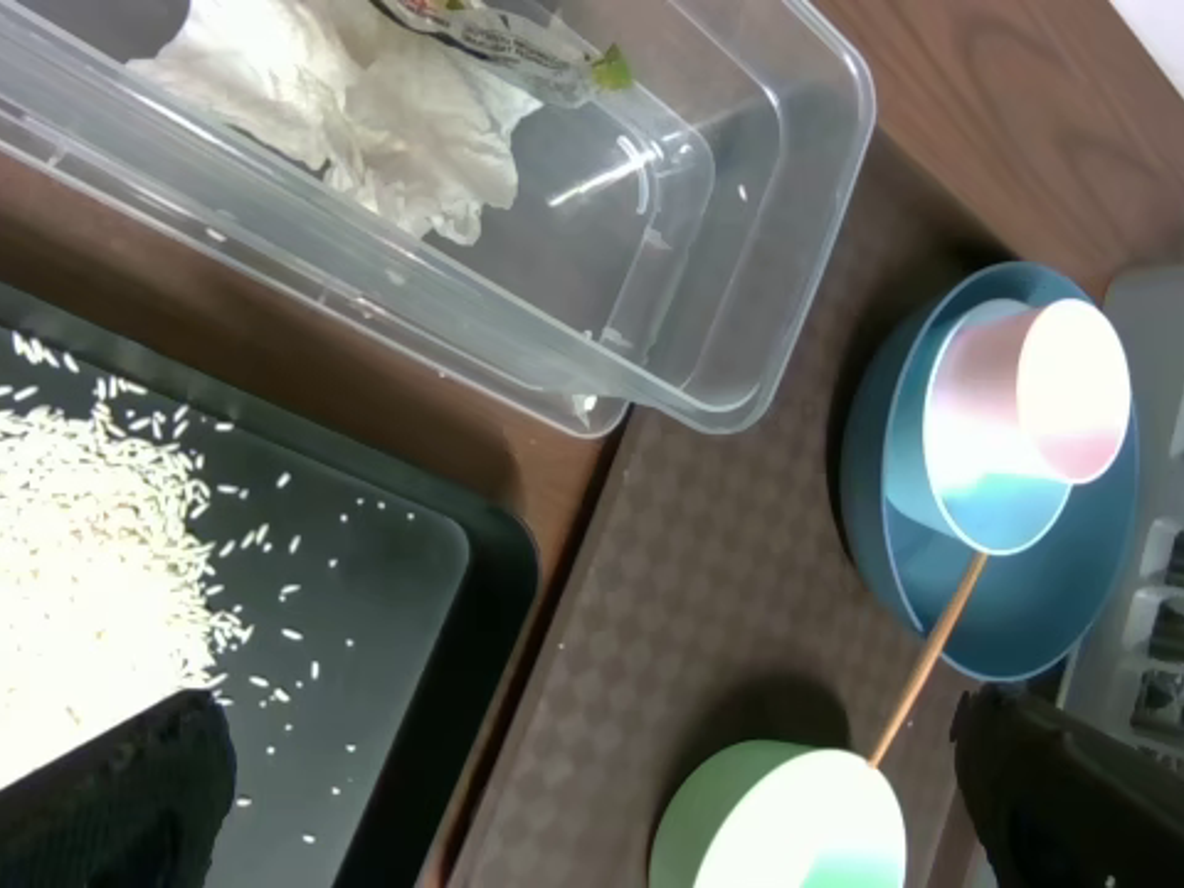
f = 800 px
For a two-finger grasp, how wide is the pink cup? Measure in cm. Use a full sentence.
To fit around the pink cup, the fingers should spread 8.5 cm.

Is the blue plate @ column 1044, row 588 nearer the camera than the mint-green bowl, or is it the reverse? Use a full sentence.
In the depth comparison of the blue plate @ column 1044, row 588 and the mint-green bowl, the closer one is the mint-green bowl.

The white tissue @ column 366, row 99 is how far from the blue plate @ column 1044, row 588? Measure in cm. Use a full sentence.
A string stretched from the blue plate @ column 1044, row 588 to the white tissue @ column 366, row 99 would measure 41.0 cm.

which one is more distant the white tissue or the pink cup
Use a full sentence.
Between the pink cup and the white tissue, the one that lies farther from the camera is the pink cup.

